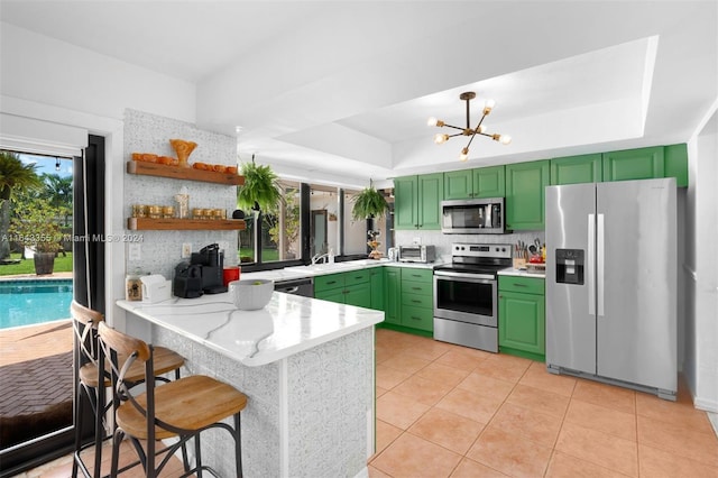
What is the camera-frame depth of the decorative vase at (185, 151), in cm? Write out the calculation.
Opposite edges: (169, 144), (197, 144)
True size parallel to the image plane ≈ 19.4 cm
Size in the image = 197 − 169 = 28 px
Focal length ≈ 360 px
Depth = focal length × true size ÷ size in the image = 360 × 19.4 ÷ 28 = 249.4 cm
